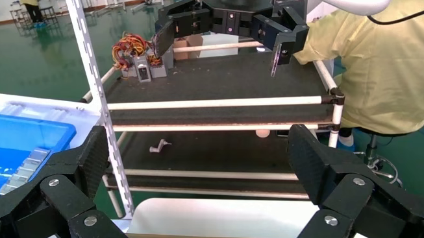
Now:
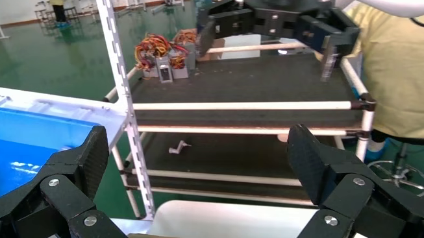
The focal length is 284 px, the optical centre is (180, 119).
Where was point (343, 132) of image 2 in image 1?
[316, 126]
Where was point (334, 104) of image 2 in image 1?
[305, 99]
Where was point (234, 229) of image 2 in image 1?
[212, 223]
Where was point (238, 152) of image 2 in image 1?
[218, 148]
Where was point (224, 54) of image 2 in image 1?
[203, 53]
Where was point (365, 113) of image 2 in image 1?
[335, 107]
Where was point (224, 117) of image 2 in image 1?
[202, 115]
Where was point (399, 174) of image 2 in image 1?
[370, 164]
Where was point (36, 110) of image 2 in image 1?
[8, 112]
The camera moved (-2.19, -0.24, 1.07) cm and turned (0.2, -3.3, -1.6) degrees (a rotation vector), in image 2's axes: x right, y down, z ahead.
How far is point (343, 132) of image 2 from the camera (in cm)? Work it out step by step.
In image 1: (316, 126)
Lens distortion: small
Corrected for the turn = (316, 126) rotated by (-0.2, 3.3, 1.6) degrees = (336, 131)
Shift in x = 336 - 343 = -7 px, too small to triangulate
Estimated depth ~ 97.5 cm
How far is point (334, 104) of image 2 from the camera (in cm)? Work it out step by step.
In image 1: (305, 99)
Lens distortion: small
Corrected for the turn = (305, 99) rotated by (-0.2, 3.3, 1.6) degrees = (326, 103)
Shift in x = 326 - 334 = -8 px, too small to triangulate
Estimated depth ~ 96.8 cm
